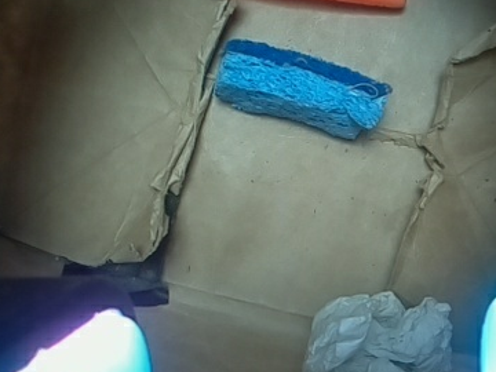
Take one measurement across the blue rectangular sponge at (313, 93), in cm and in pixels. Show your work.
Physical size ~ 6.6 cm
Endpoints: (220, 68), (382, 112)
Size in pixels = sqrt((382 - 220)**2 + (112 - 68)**2) = 168 px
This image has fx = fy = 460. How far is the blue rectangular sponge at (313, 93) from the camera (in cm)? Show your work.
Depth = focal length * physical size / size in pixels = 460 * 6.6 / 168 = 18.1 cm
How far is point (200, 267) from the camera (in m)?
0.205
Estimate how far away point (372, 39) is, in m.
0.202
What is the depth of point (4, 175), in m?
0.210
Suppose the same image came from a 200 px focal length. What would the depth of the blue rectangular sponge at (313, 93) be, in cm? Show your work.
Depth = focal length * physical size / size in pixels = 200 * 6.6 / 168 = 7.9 cm
